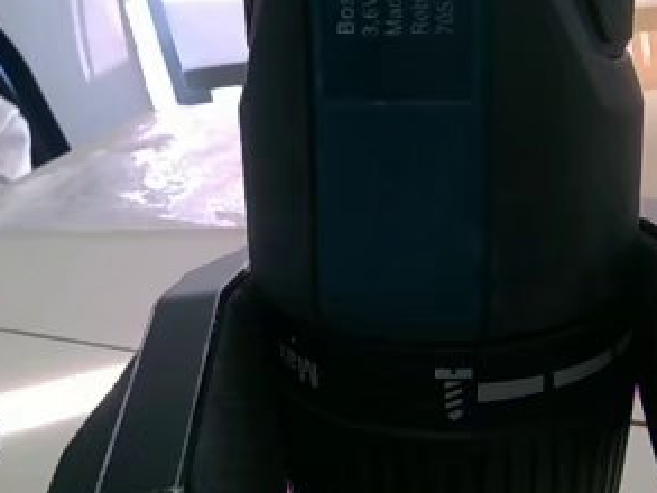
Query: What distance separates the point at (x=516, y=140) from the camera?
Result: 68mm.
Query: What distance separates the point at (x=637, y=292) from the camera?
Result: 81mm.
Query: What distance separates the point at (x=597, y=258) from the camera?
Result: 74mm.
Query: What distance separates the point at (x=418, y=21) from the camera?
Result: 67mm.
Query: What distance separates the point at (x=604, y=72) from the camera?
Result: 68mm.
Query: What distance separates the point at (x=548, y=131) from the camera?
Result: 68mm.
